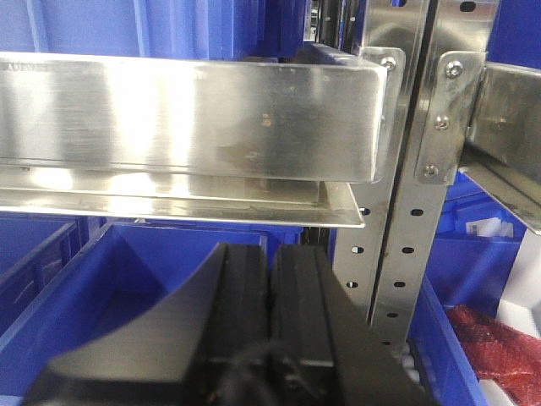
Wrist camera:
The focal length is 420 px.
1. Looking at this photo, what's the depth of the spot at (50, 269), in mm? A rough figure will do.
866 mm.
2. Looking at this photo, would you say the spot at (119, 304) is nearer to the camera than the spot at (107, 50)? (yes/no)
No.
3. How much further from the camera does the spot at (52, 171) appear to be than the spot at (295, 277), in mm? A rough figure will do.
184 mm.
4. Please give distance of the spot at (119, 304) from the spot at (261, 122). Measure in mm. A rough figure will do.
780 mm.
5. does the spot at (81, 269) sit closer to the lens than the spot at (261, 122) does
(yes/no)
No.
